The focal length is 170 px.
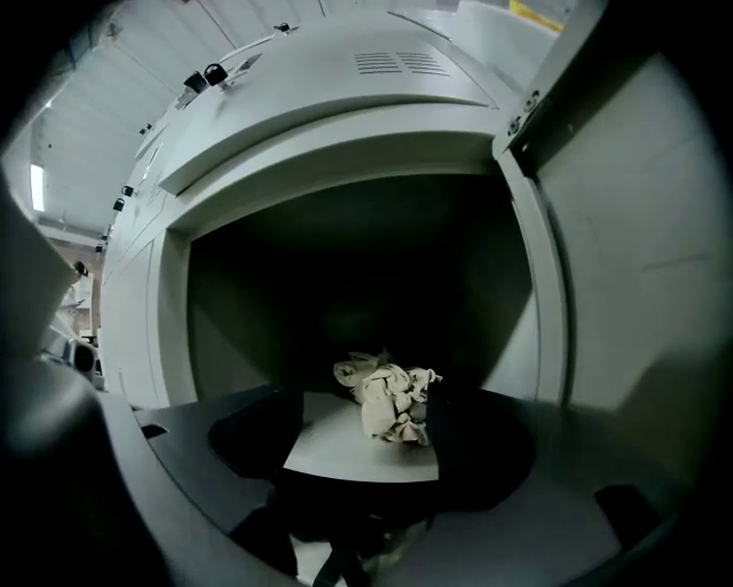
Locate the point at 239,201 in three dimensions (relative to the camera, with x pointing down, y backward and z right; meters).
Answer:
(-0.051, -0.076, -0.068)

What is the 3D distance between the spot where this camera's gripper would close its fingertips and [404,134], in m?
0.134

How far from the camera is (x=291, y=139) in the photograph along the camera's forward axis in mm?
65

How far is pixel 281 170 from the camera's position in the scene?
0.066 metres

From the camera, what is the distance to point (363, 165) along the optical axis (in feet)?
0.228

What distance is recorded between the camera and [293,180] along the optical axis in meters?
0.072

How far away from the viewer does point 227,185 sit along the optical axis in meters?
0.067

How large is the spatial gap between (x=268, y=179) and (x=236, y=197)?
0.90 inches

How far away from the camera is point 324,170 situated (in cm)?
7.0

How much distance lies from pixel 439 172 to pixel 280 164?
77mm

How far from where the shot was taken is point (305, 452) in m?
0.137

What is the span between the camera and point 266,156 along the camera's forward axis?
6.5cm

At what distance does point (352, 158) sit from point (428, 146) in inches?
1.38

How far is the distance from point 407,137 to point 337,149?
3.1cm

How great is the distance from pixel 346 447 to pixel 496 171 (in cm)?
25.3

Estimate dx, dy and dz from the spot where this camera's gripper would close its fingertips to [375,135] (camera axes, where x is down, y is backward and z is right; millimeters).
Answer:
(-120, 48, 11)

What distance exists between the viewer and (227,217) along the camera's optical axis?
0.083 m

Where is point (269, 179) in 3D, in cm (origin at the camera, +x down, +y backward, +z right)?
(-5.6, -6.9, -4.7)

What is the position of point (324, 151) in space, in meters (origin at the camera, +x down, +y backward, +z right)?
(-0.063, -0.063, -0.018)
